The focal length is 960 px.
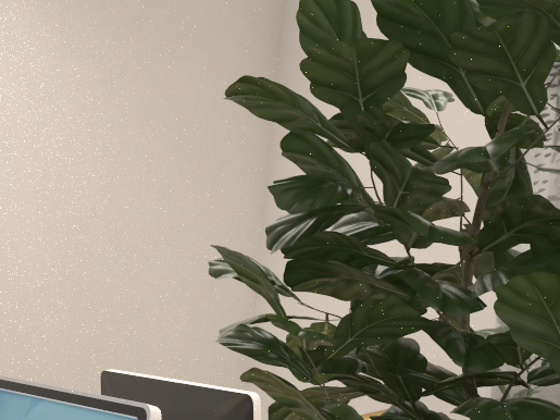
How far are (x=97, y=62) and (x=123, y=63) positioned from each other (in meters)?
0.12

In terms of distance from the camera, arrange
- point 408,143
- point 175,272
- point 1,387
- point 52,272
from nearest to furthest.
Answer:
point 408,143
point 1,387
point 52,272
point 175,272

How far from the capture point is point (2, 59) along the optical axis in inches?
119

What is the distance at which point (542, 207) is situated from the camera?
0.74 metres

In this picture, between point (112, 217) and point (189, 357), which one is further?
point (189, 357)

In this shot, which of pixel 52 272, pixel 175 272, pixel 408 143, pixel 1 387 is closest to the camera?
pixel 408 143

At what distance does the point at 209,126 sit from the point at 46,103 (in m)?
0.77

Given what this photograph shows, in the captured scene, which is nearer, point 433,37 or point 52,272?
point 433,37

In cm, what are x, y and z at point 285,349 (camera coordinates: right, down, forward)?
(0, 11, 77)

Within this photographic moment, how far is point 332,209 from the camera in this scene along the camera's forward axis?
811 millimetres

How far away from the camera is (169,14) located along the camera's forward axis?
357 centimetres

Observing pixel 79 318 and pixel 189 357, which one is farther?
pixel 189 357

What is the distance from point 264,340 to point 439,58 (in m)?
0.28

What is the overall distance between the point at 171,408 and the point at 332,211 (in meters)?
1.35

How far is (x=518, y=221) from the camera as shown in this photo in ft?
2.54

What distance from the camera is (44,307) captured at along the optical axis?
3.12 metres

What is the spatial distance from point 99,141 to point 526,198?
272 cm

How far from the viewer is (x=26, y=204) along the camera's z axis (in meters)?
3.08

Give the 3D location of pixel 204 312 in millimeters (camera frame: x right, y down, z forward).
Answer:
(-289, 395, 3691)

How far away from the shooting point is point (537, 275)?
0.59 metres

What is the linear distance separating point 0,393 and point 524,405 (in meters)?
1.12

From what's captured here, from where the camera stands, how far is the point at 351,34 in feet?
2.64

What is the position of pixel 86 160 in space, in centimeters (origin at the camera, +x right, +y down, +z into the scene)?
(-66, -17, 326)
